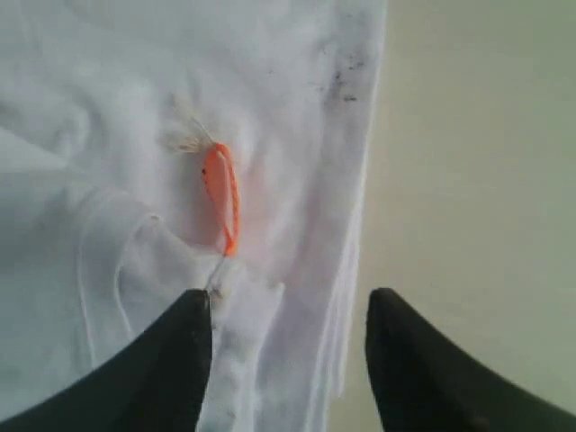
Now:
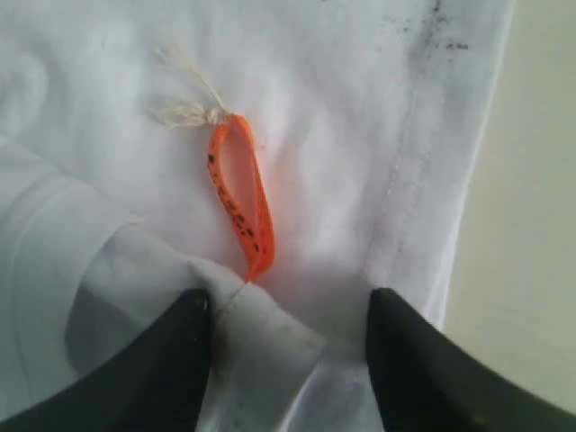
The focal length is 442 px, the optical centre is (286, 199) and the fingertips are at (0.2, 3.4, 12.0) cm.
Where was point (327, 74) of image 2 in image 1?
[276, 115]
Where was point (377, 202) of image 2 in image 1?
[312, 194]
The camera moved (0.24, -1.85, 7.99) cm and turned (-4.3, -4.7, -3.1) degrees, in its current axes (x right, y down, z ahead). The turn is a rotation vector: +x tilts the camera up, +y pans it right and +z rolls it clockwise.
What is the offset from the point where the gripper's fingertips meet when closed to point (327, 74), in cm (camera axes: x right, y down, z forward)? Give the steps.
Match in image 1: (276, 115)
Lens distortion: small
Without the rotation = (276, 115) rotated by (4.3, 4.7, 3.1) degrees = (318, 80)
Disparity in x = 318 - 327 = -9 px, too small to triangulate
Estimated depth ≈ 13.4 cm
Right of the camera = (x - centre x) * depth / focal length = (327 - 286) * 13.4 / 442 = 1.2 cm
Down from the camera = (y - centre y) * depth / focal length = (74 - 199) * 13.4 / 442 = -3.8 cm
Offset = (right, down, depth) - fingertips = (1.2, -3.8, 13.4) - (0.2, 3.4, 12.0) = (1.0, -7.2, 1.4) cm
Would closing now pinch that exact spot? no
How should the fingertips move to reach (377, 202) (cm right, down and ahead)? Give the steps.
Match in image 1: (312, 194)
Lens distortion: small
Without the rotation = (312, 194) rotated by (4.3, 4.7, 3.1) degrees = (350, 163)
Disparity in y = 163 - 202 = -39 px
Pixels from centre = 163 - 199 = -36 px
Depth = (focal length * move down - pixels from centre * move ahead) / disparity = (442 * (-1.85) - (-36) * 7.99) / (-39) = (-817.7 - (-287.64)) / (-39) = -530.06 / (-39) = 13.6 cm
Right of the camera = (x - centre x) * depth / focal length = (377 - 286) * 13.6 / 442 = 2.8 cm
Down from the camera = (y - centre y) * depth / focal length = (202 - 199) * 13.6 / 442 = 0.1 cm
Offset = (right, down, depth) - fingertips = (2.8, 0.1, 13.6) - (0.2, 3.4, 12.0) = (2.6, -3.3, 1.6) cm
Would closing now pinch that exact spot? no
